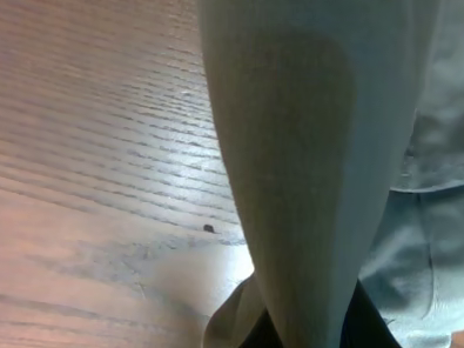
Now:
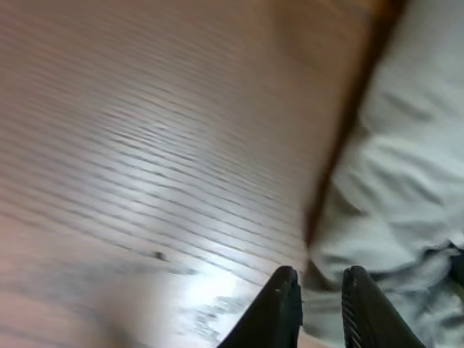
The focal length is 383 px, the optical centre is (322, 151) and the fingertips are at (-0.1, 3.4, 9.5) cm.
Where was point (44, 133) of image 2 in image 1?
[74, 115]
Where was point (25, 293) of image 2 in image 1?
[89, 277]
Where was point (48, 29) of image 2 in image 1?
[56, 4]
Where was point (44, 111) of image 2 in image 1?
[69, 92]
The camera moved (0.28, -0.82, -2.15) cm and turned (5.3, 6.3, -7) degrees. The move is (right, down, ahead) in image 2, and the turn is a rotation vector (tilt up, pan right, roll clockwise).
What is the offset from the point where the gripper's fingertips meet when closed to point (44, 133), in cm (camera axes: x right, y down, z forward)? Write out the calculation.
In image 1: (74, 115)
Lens distortion: small
Corrected for the turn = (74, 115) rotated by (-5.3, -6.3, 7) degrees = (17, 114)
Shift in x = 17 − 44 = -27 px
Pixels from centre = 17 − 322 = -305 px
Depth = (focal length × move right − pixels from centre × move ahead) / shift = (383 × 0.28 − (-305) × (-2.15)) / (-27) = (107.24 − 655.75) / (-27) = -548.51 / (-27) = 20.3 cm
Right of the camera ≈ -15.0 cm
Down from the camera ≈ -1.0 cm
Offset = (right, down, depth) − fingertips = (-15.0, -1.0, 20.3) − (-0.1, 3.4, 9.5) = (-14.9, -4.4, 10.8) cm
Is that point where the fingertips would close? no
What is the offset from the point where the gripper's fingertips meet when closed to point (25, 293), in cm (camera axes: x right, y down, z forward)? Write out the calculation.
In image 1: (89, 277)
Lens distortion: small
Corrected for the turn = (89, 277) rotated by (-5.3, -6.3, 7) degrees = (-1, 294)
Shift in x = -1 − 25 = -26 px
Pixels from centre = -1 − 322 = -323 px
Depth = (focal length × move right − pixels from centre × move ahead) / shift = (383 × 0.28 − (-323) × (-2.15)) / (-26) = (107.24 − 694.45) / (-26) = -587.21 / (-26) = 22.6 cm
Right of the camera ≈ -17.8 cm
Down from the camera ≈ 8.5 cm
Offset = (right, down, depth) − fingertips = (-17.8, 8.5, 22.6) − (-0.1, 3.4, 9.5) = (-17.7, 5.1, 13.1) cm
Is that point where the fingertips would close? no
